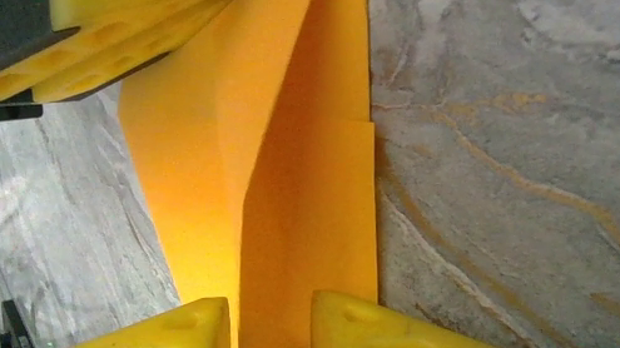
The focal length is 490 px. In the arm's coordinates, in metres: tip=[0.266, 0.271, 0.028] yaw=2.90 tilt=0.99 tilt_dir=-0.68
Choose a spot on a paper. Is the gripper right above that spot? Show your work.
Paper: at (303, 195)
Spot straight below the gripper: (313, 304)
Error right in the picture ≈ -0.002 m
Error up in the picture ≈ 0.022 m
Picture right, in the arm's axes = (cos(yaw), sin(yaw)) = (cos(2.90), sin(2.90)) = (-0.971, 0.239)
Picture up, in the arm's axes = (-sin(yaw), cos(yaw)) = (-0.239, -0.971)
Move = error right · picture right + error up · picture up = -0.002 · (-0.971, 0.239) + 0.022 · (-0.239, -0.971) = (-0.003, -0.022) m
New position = tip + move = (0.266, 0.271) + (-0.003, -0.022) = (0.263, 0.249) m
Distance to move = √((-0.003)² + (-0.022)²) = 0.022 m
Lined up (within 0.02 m)? 0.022 ≥ 0.02, so no
